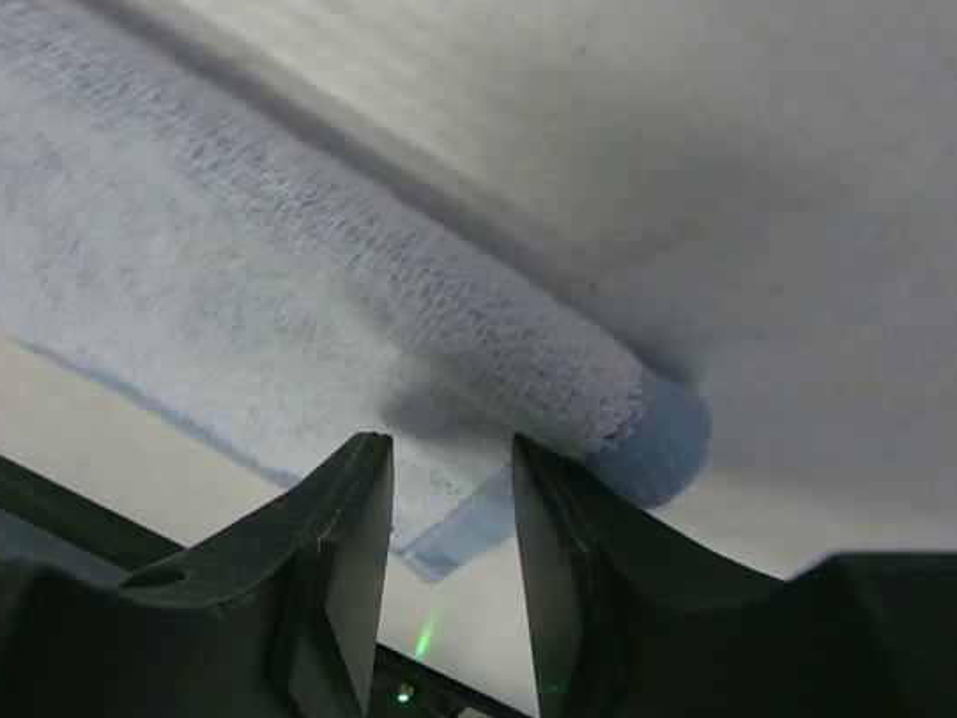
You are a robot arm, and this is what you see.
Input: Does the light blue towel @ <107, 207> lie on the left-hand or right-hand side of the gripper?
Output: left
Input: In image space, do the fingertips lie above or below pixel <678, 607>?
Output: above
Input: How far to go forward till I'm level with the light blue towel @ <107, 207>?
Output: around 0.026m
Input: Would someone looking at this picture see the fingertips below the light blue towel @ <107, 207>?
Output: yes
